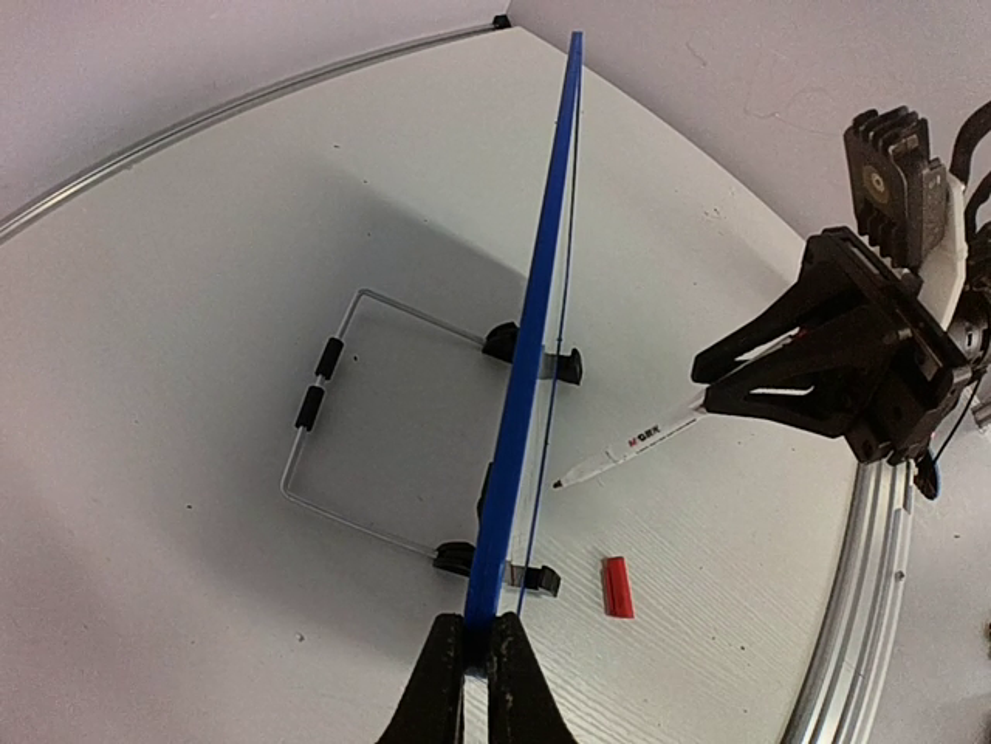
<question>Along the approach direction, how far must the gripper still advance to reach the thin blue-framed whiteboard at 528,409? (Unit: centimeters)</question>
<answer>3.1cm.</answer>
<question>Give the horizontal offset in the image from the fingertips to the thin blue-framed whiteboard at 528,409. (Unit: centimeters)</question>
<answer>Right: 0.9cm.</answer>
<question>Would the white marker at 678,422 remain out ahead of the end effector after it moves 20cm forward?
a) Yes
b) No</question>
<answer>b</answer>
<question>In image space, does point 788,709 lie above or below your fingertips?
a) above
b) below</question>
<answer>b</answer>
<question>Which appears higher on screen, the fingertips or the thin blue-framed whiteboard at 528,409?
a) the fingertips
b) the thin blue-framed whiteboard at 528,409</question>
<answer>b</answer>
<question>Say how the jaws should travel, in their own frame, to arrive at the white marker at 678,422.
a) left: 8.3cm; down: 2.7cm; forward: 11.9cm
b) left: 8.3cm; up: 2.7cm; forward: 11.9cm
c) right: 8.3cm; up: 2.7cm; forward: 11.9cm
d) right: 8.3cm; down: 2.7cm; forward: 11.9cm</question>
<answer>d</answer>
